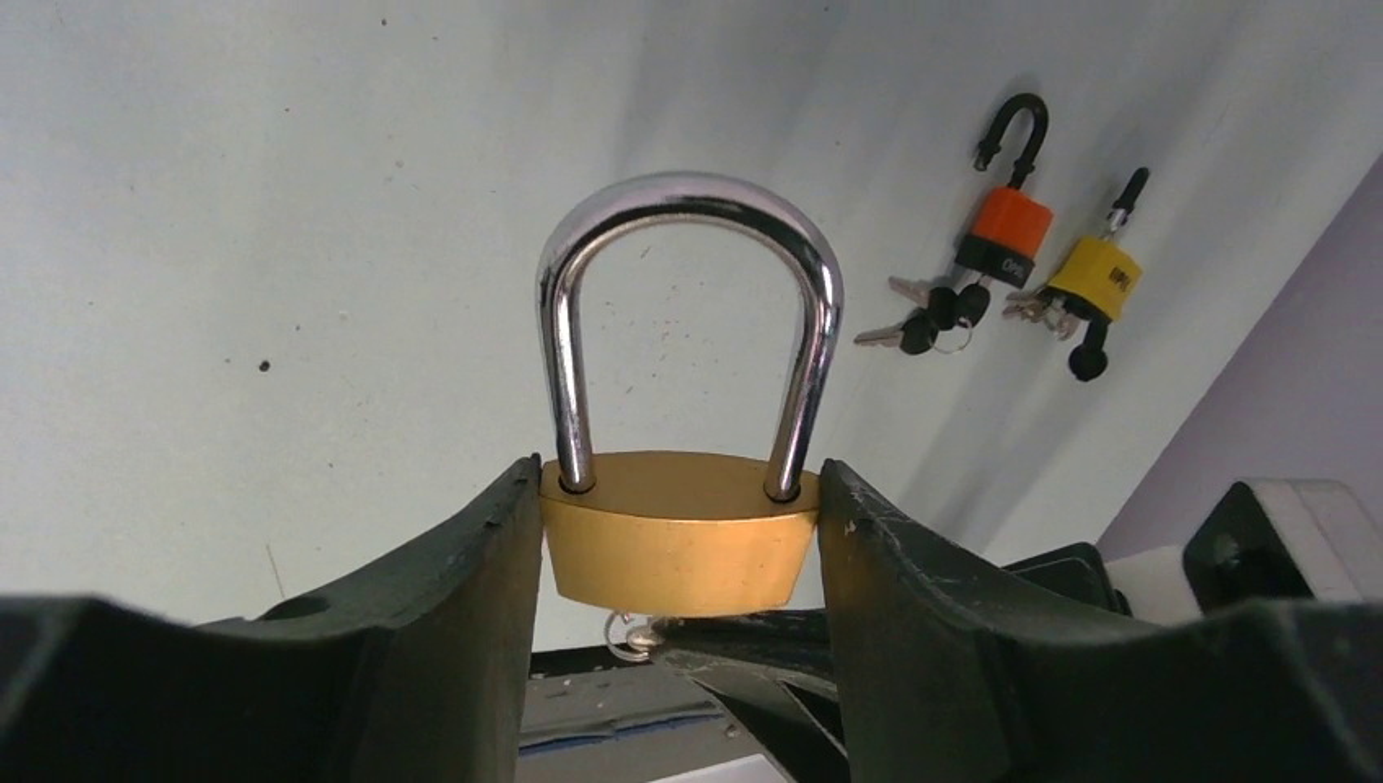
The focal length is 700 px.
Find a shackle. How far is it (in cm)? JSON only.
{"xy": [674, 196], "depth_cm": 11.1}
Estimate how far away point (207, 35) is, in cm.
18.0
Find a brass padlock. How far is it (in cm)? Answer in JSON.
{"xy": [679, 537], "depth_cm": 13.4}
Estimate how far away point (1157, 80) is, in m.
0.37
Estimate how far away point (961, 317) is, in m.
0.37
